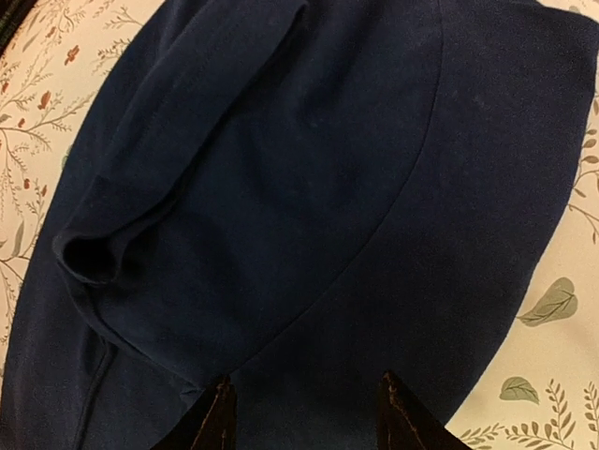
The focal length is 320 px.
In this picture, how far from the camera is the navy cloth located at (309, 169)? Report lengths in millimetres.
Approximately 121 mm.
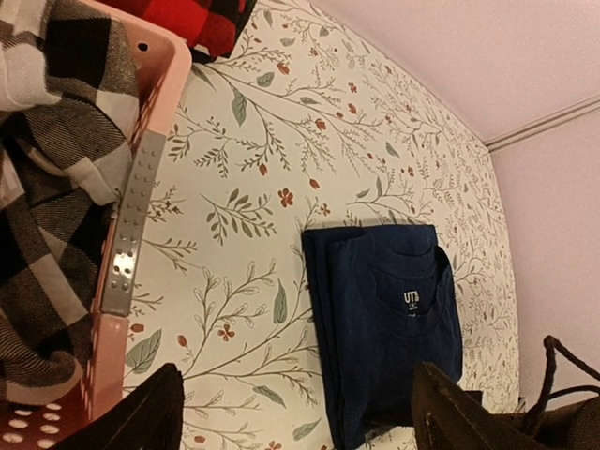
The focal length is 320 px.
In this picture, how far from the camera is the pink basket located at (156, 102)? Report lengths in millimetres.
Approximately 132 mm.
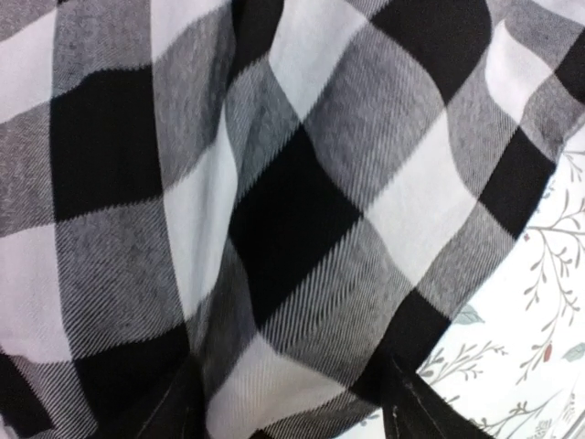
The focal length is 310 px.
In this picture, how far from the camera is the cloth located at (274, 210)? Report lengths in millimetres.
Approximately 89 mm.
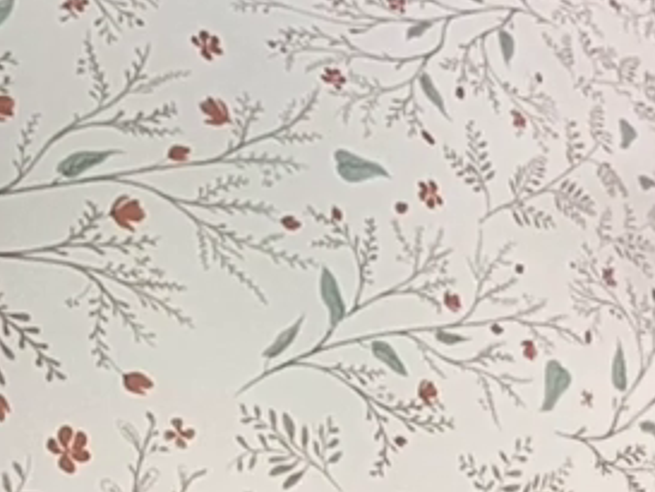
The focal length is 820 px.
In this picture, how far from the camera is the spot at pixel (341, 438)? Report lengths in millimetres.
Approximately 356 mm.
